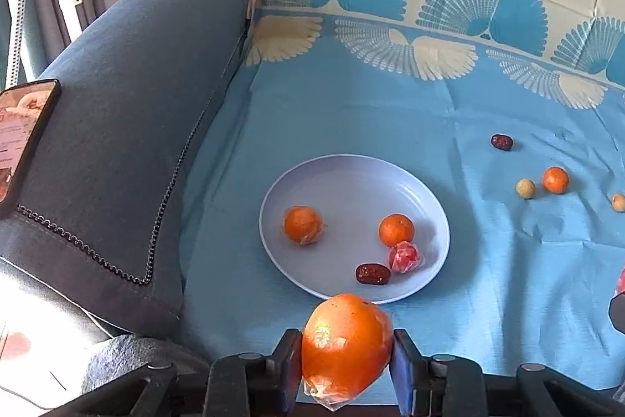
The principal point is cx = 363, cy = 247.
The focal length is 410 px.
1. In centimetres, what is the displacement from the camera's optical center to the dark red date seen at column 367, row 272? Use the axes x right, y down, z forward.
(1.8, 3.1, 39.0)
